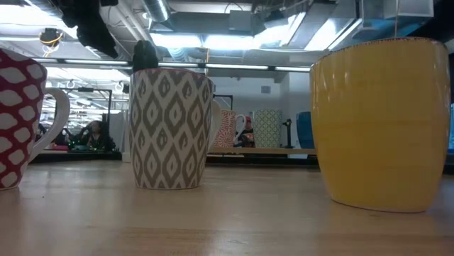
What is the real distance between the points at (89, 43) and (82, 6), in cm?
9.1
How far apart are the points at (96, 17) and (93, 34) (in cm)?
3.0
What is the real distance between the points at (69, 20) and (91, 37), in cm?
4.3
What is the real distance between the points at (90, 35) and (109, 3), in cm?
7.8
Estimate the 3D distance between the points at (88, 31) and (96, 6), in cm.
4.5
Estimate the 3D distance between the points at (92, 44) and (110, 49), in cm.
3.4
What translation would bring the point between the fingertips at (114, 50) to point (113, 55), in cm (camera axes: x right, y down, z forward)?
-1.2, 0.4, 1.9
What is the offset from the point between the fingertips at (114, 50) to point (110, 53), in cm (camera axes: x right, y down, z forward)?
-1.7, 0.0, 1.8
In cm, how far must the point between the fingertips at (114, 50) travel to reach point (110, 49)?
2.7
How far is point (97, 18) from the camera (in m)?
0.408
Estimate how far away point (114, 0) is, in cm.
47.0
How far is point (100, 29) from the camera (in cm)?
41.2
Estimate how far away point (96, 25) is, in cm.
40.9
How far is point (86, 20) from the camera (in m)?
0.402
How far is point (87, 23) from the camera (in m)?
0.402
